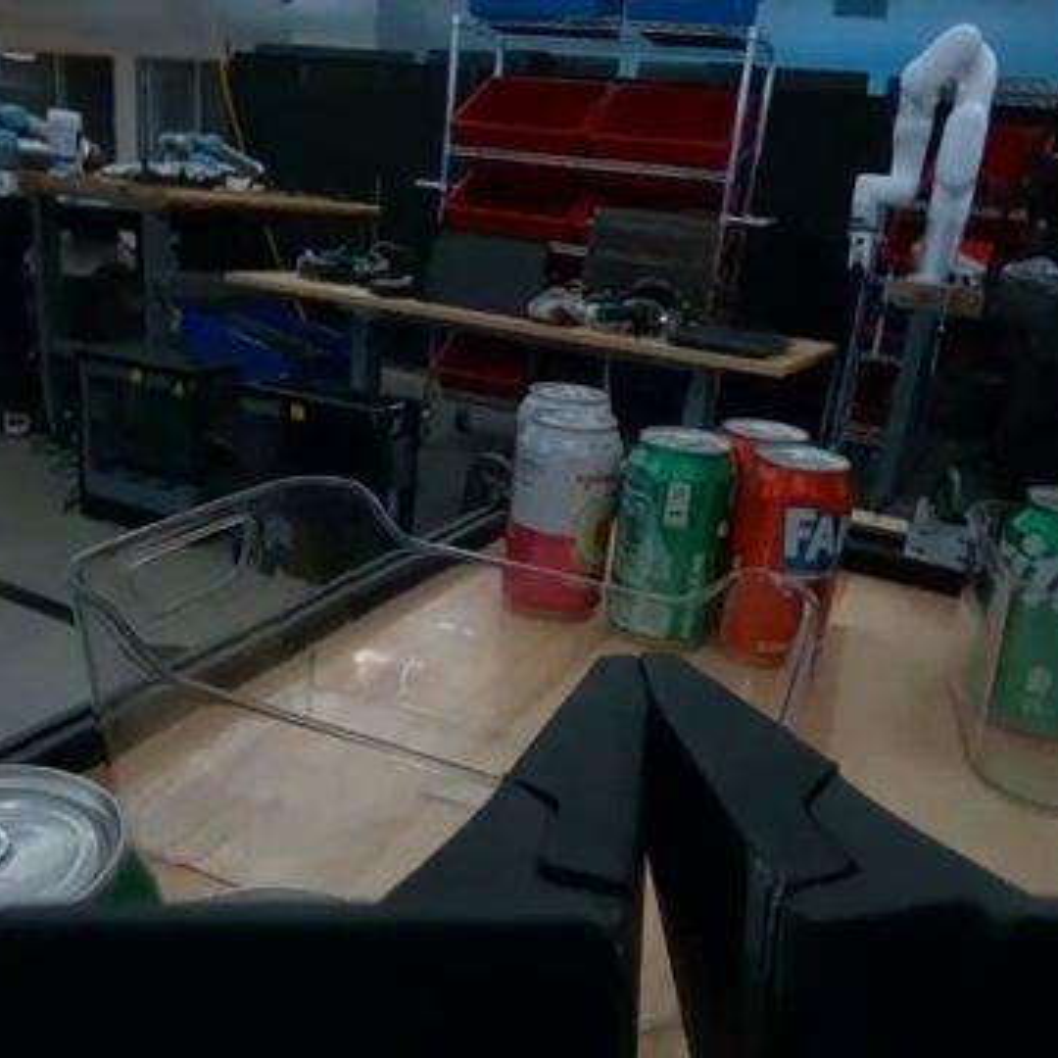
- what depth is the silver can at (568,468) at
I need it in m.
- 0.553 meters.
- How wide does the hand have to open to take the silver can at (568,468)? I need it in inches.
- 2.3 inches.
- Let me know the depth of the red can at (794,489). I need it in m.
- 0.520 meters.
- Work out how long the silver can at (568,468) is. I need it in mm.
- 122 millimeters.
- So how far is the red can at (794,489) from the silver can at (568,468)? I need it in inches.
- 5.0 inches.
